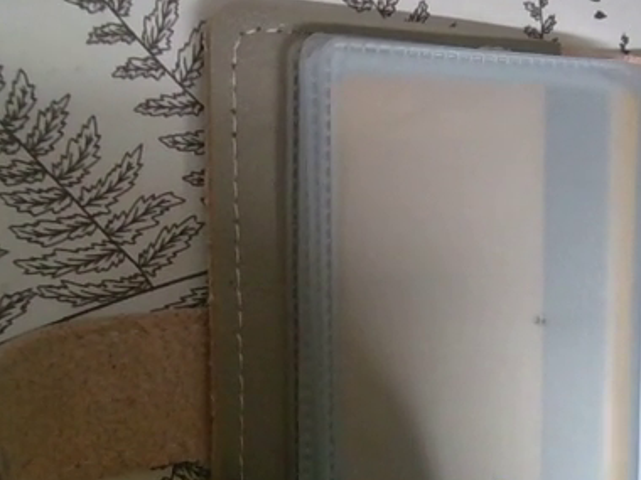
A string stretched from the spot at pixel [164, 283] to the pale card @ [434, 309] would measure 3.9 cm.
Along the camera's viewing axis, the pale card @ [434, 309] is 9.8 cm out.
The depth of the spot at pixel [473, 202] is 10.0 cm.
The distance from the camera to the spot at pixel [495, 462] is 10.3 cm.
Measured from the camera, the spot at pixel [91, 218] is 8.7 cm away.
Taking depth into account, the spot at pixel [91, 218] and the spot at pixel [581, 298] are 7.7 cm apart.
